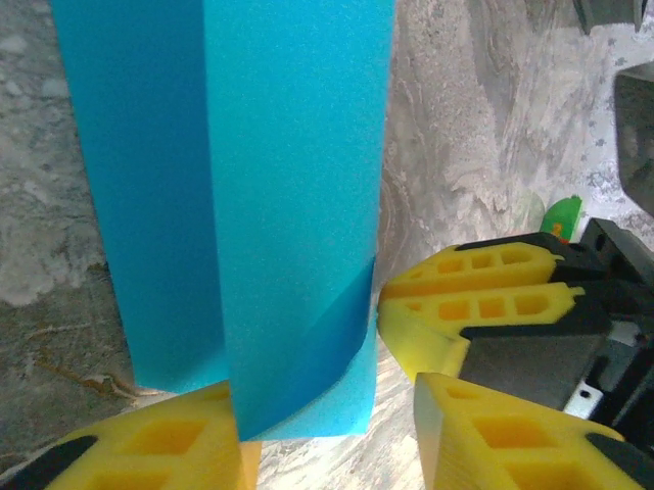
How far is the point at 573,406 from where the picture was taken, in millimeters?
124

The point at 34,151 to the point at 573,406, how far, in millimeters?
152

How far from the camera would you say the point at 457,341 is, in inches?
5

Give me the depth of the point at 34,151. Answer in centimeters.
6

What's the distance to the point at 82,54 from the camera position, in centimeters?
6

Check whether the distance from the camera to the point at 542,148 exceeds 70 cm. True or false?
false

